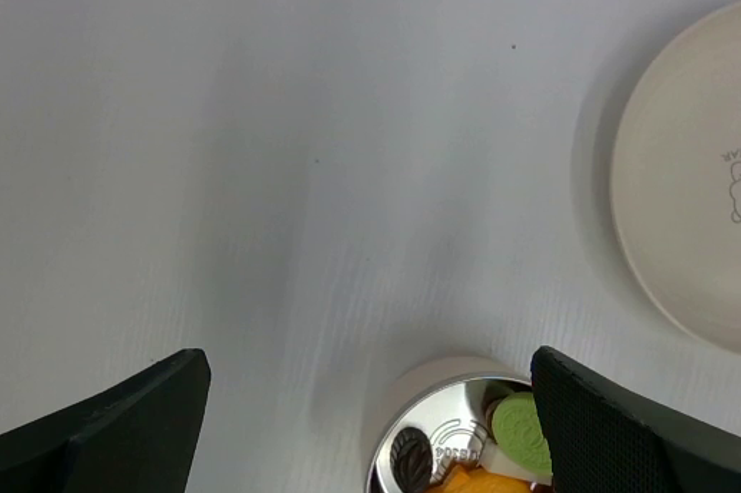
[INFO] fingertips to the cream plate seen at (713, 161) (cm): 27.7
